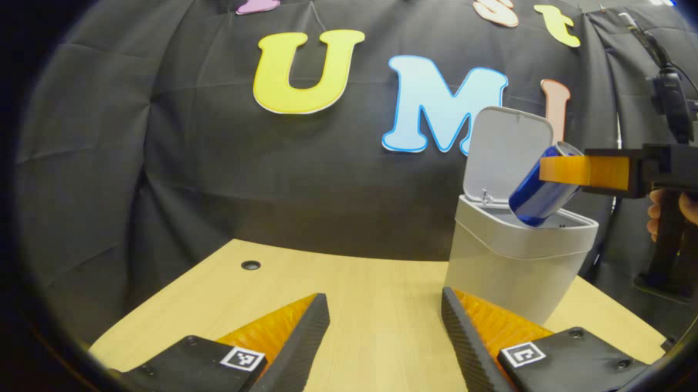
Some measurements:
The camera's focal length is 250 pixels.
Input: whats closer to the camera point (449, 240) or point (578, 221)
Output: Point (578, 221).
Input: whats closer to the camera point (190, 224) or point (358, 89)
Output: Point (358, 89).
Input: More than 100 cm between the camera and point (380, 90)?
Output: No.
